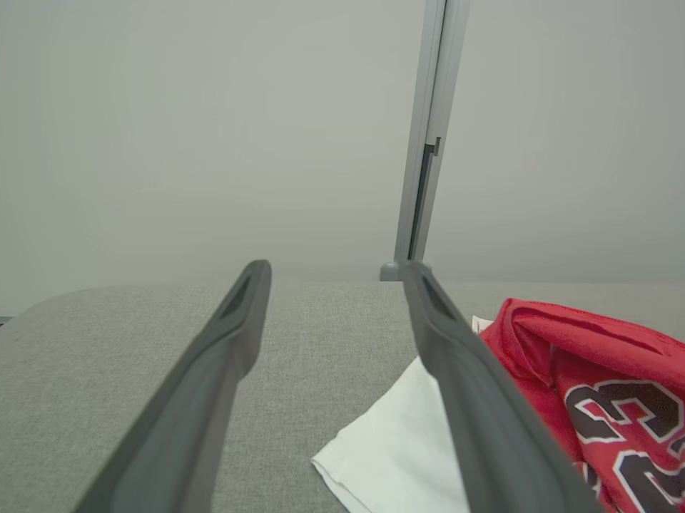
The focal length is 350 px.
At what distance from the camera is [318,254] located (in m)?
0.742

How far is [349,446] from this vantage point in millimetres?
232

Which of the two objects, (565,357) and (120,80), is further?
(120,80)

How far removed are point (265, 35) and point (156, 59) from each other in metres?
0.189

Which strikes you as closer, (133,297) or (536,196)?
(133,297)

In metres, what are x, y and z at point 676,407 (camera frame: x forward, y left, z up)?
(0.203, -0.205, -0.093)

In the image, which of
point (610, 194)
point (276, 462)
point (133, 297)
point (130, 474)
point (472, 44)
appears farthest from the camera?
point (610, 194)

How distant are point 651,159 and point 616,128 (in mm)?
109

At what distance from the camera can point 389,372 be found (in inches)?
11.63

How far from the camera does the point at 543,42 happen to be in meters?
0.558

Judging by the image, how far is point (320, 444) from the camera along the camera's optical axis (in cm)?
23.7

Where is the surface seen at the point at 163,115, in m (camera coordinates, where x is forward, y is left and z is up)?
(0.612, 0.319, 0.253)

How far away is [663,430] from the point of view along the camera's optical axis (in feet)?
0.646

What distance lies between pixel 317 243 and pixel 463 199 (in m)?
0.308

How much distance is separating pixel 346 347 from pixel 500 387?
10.52 inches

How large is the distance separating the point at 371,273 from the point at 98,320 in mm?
512

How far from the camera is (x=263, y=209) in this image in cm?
69.4

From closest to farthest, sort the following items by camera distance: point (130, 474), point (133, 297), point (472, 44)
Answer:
point (130, 474)
point (133, 297)
point (472, 44)

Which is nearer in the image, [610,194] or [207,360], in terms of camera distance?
[207,360]

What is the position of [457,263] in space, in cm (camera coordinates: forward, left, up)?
(75.8, -25.3, -1.4)

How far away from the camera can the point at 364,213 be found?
27.56 inches

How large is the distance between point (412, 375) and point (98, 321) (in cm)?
32.2

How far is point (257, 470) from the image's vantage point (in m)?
0.220
